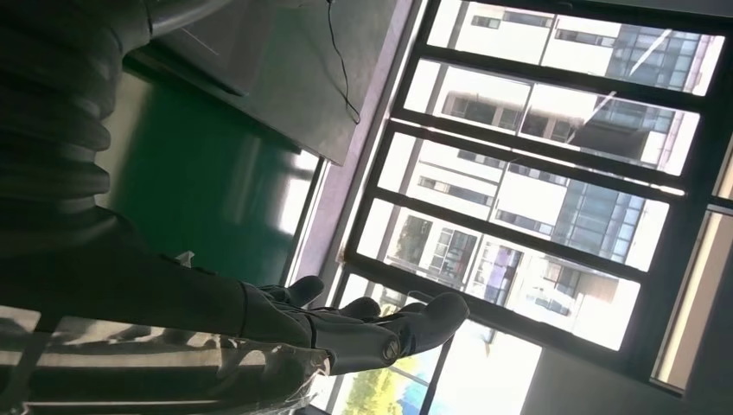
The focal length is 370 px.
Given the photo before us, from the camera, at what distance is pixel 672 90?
84.04 inches

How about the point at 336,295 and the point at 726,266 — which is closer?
the point at 726,266

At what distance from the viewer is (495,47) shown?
8.423 ft

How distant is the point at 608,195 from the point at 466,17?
1.574 metres

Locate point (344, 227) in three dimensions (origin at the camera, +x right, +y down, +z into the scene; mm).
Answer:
(-147, 108, 2641)

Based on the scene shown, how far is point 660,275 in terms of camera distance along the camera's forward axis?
2.020 meters

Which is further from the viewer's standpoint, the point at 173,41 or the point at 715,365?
the point at 715,365

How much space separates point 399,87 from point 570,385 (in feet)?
7.323

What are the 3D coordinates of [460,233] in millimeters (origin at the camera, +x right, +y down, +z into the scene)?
(626, 141, 2453)

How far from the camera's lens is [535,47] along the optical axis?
2.467 metres

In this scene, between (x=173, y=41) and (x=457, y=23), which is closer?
(x=173, y=41)

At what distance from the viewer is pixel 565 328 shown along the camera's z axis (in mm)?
2160

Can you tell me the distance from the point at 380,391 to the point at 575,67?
240.2cm

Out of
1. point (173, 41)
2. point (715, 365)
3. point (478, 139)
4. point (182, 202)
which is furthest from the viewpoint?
point (478, 139)

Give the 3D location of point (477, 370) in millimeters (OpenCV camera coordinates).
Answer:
(687, 967, 2266)

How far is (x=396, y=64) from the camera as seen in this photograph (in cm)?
271.1

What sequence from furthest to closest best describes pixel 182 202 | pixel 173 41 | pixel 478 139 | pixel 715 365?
1. pixel 478 139
2. pixel 715 365
3. pixel 182 202
4. pixel 173 41

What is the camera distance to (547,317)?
2202 mm

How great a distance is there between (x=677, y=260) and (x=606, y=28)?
1.470 metres

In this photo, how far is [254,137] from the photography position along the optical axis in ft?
1.750

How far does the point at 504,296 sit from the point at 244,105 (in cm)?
220.8

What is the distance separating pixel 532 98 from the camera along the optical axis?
243.7 centimetres

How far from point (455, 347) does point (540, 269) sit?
2.340 feet
